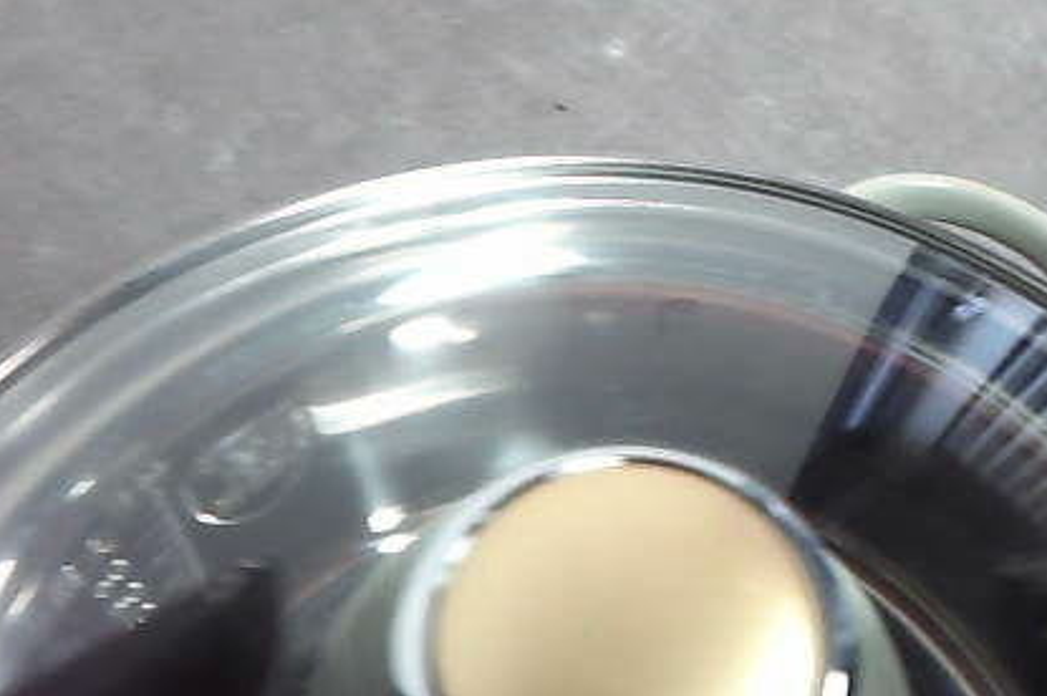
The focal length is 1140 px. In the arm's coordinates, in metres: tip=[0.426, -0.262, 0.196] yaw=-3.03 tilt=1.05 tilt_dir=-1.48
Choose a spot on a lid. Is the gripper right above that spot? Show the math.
Lid: at (296, 399)
Where the gripper would land: (640, 588)
Gap right in the picture: about -0.059 m
Gap up in the picture: about 0.059 m
Picture right, in the arm's axes = (cos(yaw), sin(yaw)) = (cos(-3.03), sin(-3.03)) = (-0.994, -0.111)
Picture up, in the arm's axes = (-sin(yaw), cos(yaw)) = (0.111, -0.994)
Move = gap right * picture right + gap up * picture up = -0.059 * (-0.994, -0.111) + 0.059 * (0.111, -0.994) = (0.065, -0.052) m
Goal = tip + move = (0.426, -0.262) + (0.065, -0.052) = (0.491, -0.314) m
Distance to move = sqrt(0.065^2 + (-0.052)^2) = 0.083 m
Lined up (within 0.02 m)? 0.083 >= 0.02, so no
